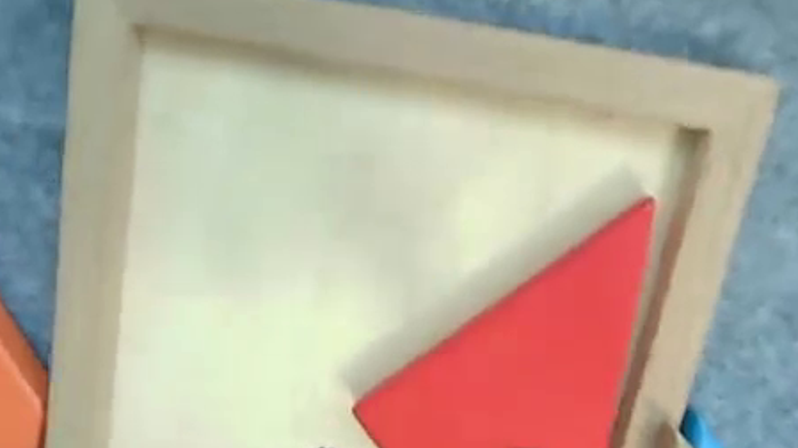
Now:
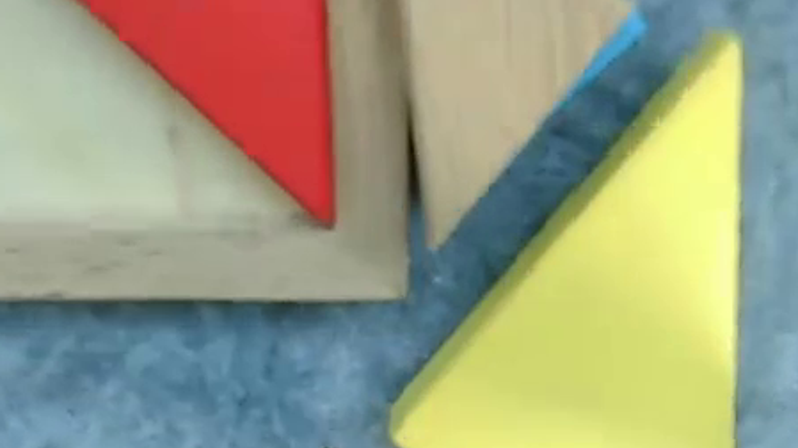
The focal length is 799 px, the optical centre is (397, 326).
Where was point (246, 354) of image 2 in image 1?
out of view
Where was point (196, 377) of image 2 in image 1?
out of view
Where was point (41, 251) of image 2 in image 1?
out of view
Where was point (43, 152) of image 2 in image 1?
out of view
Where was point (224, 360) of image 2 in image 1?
out of view
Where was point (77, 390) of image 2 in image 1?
out of view
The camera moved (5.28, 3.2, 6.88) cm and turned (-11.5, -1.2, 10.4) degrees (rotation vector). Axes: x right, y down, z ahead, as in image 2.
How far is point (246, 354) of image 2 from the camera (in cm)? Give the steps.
Match in image 1: out of view, so can't triangulate
Depth by eye: about 12.3 cm
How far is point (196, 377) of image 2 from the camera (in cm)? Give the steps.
Match in image 1: out of view, so can't triangulate
Depth by eye: about 12.4 cm
